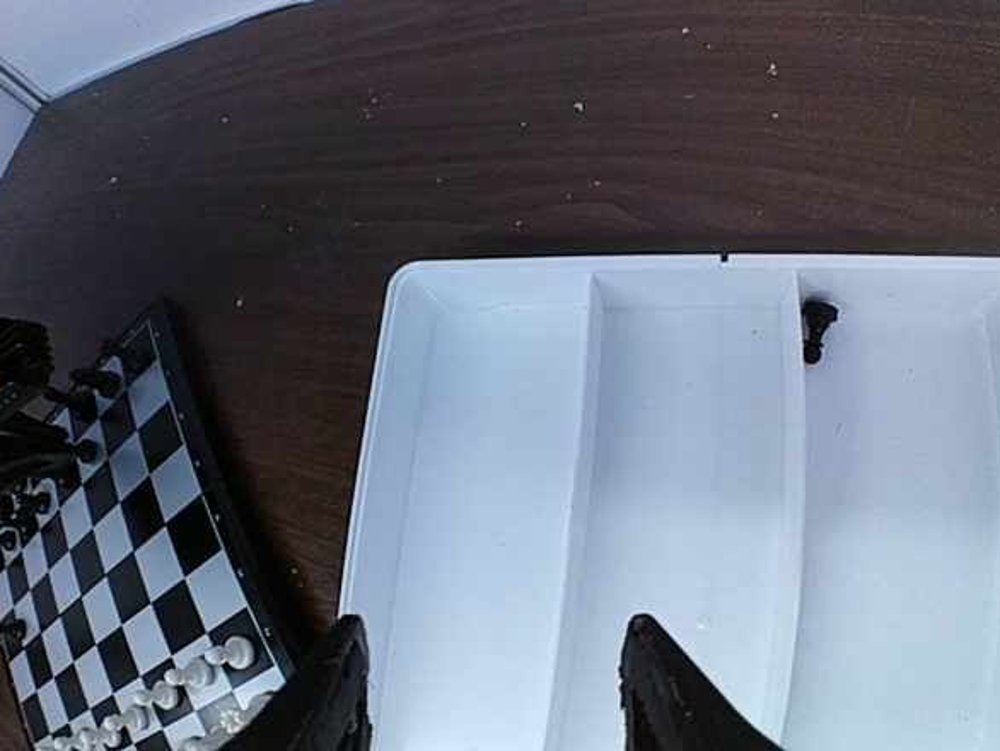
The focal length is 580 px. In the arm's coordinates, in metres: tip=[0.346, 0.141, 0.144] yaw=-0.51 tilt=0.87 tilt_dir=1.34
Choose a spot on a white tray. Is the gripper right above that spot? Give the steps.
White tray: at (604, 439)
Spot straight below the gripper: (600, 606)
Gap right in the image ~ 0.006 m
Gap up in the image ~ 0.067 m
Image right, in the arm's axes = (cos(yaw), sin(yaw)) = (cos(-0.51), sin(-0.51)) = (0.873, -0.488)
Image up, in the arm's axes = (-sin(yaw), cos(yaw)) = (0.488, 0.873)
Move = gap right * image right + gap up * image up = 0.006 * (0.873, -0.488) + 0.067 * (0.488, 0.873) = (0.038, 0.056) m
New position = tip + move = (0.346, 0.141) + (0.038, 0.056) = (0.384, 0.197) m
Length of the move = sqrt(0.038**2 + 0.056**2) = 0.068 m
Lined up (within 0.02 m)? 0.068 >= 0.02, so no
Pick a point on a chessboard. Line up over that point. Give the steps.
Chessboard: at (139, 576)
Spot straight below the gripper: (600, 606)
Gap right in the image ~ -0.240 m
Gap up in the image ~ 0.000 m
Image right, in the arm's axes = (cos(yaw), sin(yaw)) = (cos(-0.51), sin(-0.51)) = (0.873, -0.488)
Image up, in the arm's axes = (-sin(yaw), cos(yaw)) = (0.488, 0.873)
Move = gap right * image right + gap up * image up = -0.240 * (0.873, -0.488) + 0.000 * (0.488, 0.873) = (-0.210, 0.117) m
New position = tip + move = (0.346, 0.141) + (-0.210, 0.117) = (0.136, 0.258) m
Length of the move = sqrt((-0.210)**2 + 0.117**2) = 0.240 m
Already lined up (within 0.02 m)? 0.240 >= 0.02, so no
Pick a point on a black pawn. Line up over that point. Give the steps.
Black pawn: at (104, 383)
Spot straight below the gripper: (600, 606)
Gap right in the image ~ -0.285 m
Gap up in the image ~ 0.112 m
Image right, in the arm's axes = (cos(yaw), sin(yaw)) = (cos(-0.51), sin(-0.51)) = (0.873, -0.488)
Image up, in the arm's axes = (-sin(yaw), cos(yaw)) = (0.488, 0.873)
Move = gap right * image right + gap up * image up = -0.285 * (0.873, -0.488) + 0.112 * (0.488, 0.873) = (-0.194, 0.237) m
New position = tip + move = (0.346, 0.141) + (-0.194, 0.237) = (0.152, 0.378) m
Length of the move = sqrt((-0.194)**2 + 0.237**2) = 0.306 m
Already lined up (within 0.02 m)? 0.306 >= 0.02, so no
